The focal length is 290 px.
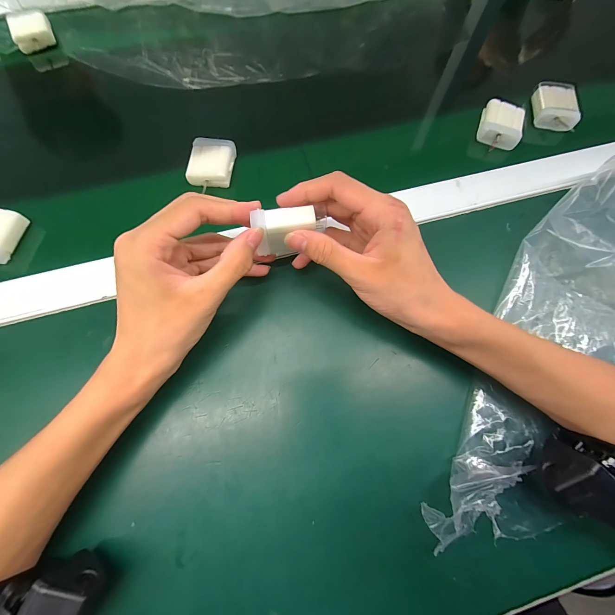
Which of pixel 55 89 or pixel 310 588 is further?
pixel 55 89

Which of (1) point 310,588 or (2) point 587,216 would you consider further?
(2) point 587,216

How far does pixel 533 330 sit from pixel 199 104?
106.6cm

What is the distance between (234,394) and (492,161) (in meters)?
0.38

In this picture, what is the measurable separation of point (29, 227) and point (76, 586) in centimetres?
30.1

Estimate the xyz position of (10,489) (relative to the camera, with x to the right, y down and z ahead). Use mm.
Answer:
(-169, 104, 164)

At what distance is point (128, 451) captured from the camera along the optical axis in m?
0.22

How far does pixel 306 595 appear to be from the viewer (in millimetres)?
195

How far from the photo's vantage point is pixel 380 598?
0.20 metres

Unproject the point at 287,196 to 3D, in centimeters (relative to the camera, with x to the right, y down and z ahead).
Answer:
(-1.4, -8.1, 21.0)

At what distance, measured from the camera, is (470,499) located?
189 mm

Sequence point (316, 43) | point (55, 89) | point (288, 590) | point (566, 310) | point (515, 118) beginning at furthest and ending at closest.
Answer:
point (55, 89) > point (316, 43) > point (515, 118) > point (566, 310) > point (288, 590)

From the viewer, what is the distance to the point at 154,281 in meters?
0.18

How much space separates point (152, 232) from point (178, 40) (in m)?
0.44

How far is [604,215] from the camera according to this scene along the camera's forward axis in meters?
0.29

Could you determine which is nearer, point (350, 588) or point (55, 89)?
point (350, 588)

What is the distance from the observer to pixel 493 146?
0.32 meters

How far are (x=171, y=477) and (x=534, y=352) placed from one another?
0.27 meters

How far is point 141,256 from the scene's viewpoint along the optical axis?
17.0 cm

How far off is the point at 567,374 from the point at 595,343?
101mm

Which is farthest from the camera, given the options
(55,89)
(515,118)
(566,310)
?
(55,89)

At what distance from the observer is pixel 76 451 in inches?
6.95

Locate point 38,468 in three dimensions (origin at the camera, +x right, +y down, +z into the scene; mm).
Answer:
(-156, 93, 166)
